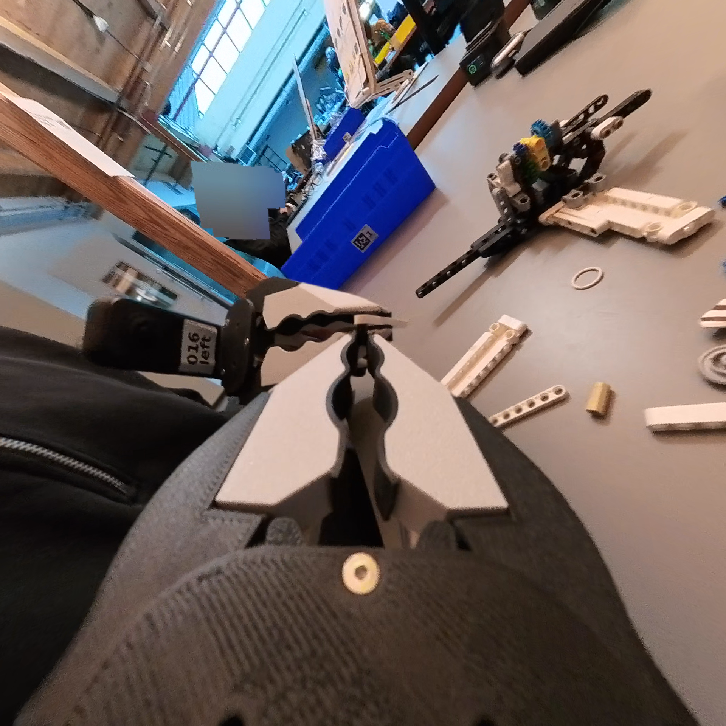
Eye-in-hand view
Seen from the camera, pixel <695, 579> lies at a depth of 4.2 in.
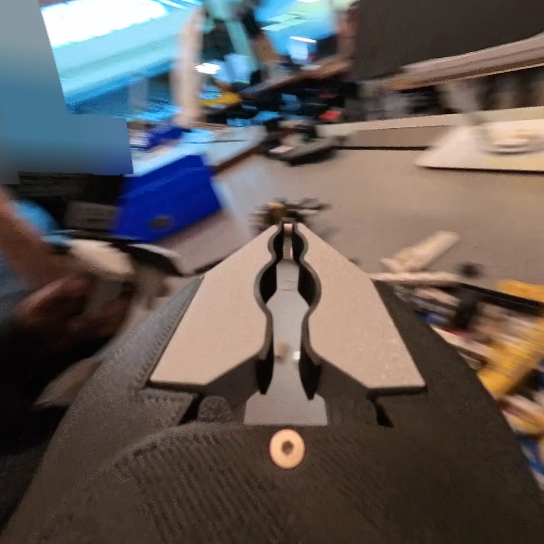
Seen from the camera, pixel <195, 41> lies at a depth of 44.5 in.
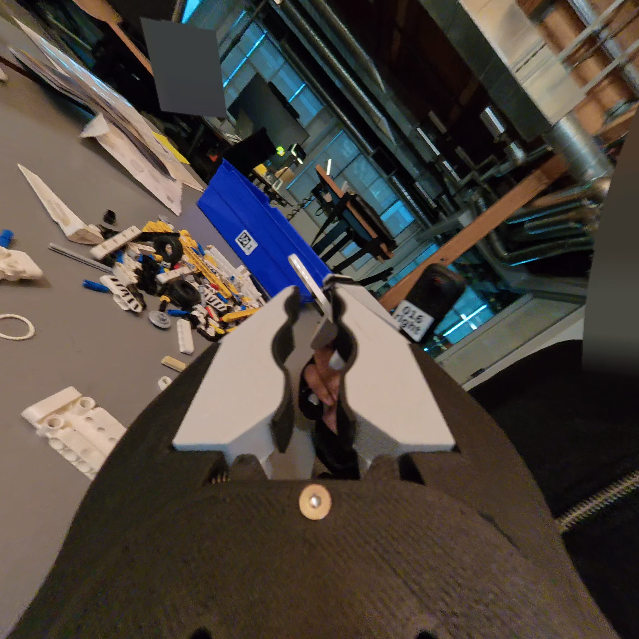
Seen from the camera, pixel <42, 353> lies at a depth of 5.8 in.
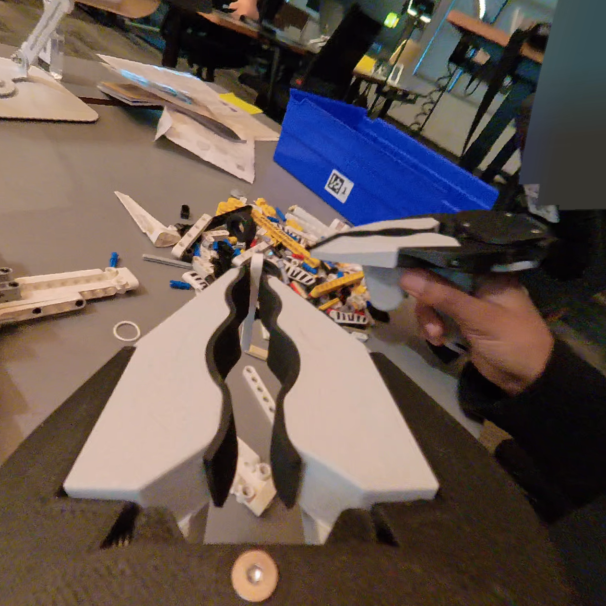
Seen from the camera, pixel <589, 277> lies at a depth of 87.2 in.
